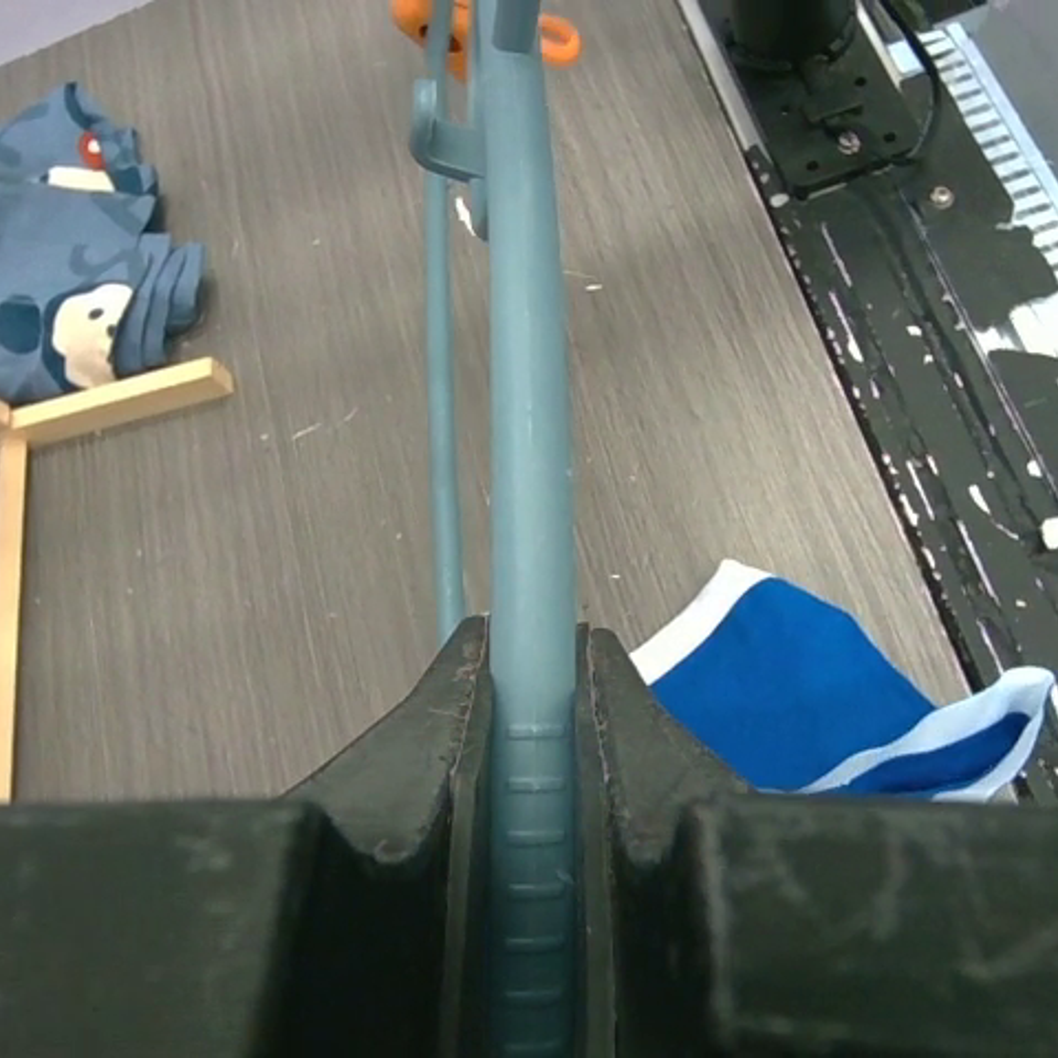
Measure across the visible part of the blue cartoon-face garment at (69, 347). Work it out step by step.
Physical size ≈ 5.2 cm
Endpoints: (61, 297), (76, 388)
Size in the image = sqrt((76 - 61)^2 + (388 - 297)^2) = 92 px
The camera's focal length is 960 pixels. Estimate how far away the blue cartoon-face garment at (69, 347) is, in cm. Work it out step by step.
Depth = focal length * physical size / size in the image = 960 * 5.2 / 92 = 54.3 cm
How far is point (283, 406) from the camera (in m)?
0.524
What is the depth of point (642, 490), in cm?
45.8
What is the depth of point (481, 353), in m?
0.505
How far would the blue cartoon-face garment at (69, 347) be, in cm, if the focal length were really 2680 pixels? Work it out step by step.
Depth = focal length * physical size / size in the image = 2680 * 5.2 / 92 = 151.5 cm
